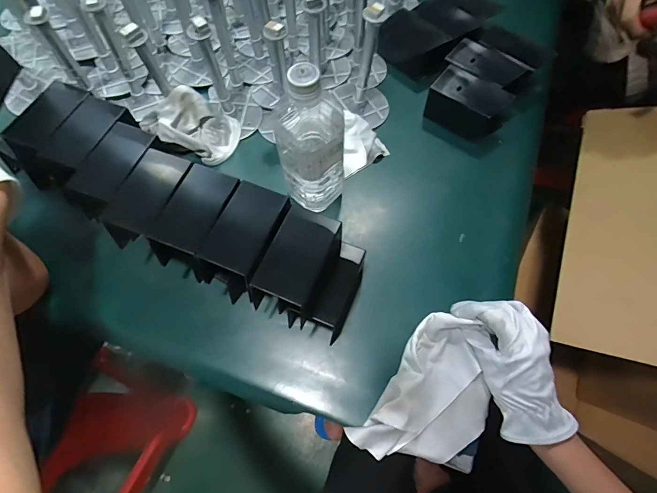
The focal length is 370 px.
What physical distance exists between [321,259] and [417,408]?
0.606ft

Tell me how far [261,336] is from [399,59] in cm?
48.9

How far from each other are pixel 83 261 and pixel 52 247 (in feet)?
0.16

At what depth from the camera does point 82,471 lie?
97.4cm

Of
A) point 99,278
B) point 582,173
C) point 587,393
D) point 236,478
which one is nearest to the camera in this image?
point 99,278

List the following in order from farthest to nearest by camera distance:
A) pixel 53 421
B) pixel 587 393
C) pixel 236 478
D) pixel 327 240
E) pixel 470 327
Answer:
pixel 236 478, pixel 587 393, pixel 53 421, pixel 470 327, pixel 327 240

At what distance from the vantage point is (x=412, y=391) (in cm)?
38.0

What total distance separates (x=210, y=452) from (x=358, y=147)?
3.061ft

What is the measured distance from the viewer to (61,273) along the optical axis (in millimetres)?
459

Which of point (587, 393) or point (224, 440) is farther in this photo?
point (224, 440)

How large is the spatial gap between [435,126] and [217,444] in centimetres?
98.1

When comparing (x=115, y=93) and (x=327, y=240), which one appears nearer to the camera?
(x=327, y=240)

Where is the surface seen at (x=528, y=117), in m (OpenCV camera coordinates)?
(0.287, -0.185, 0.527)

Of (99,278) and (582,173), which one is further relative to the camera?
(582,173)

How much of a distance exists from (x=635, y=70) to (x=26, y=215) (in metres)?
1.11

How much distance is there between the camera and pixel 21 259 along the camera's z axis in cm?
41.1

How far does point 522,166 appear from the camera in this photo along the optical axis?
497mm

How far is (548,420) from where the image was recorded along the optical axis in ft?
1.22

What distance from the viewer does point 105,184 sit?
37.8 centimetres

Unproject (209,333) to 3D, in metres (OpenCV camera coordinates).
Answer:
(-0.142, 0.103, 0.435)

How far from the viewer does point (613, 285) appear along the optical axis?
31.78 inches

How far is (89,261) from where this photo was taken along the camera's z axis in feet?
1.52

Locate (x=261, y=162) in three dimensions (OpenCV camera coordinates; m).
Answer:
(-0.100, -0.126, 0.547)
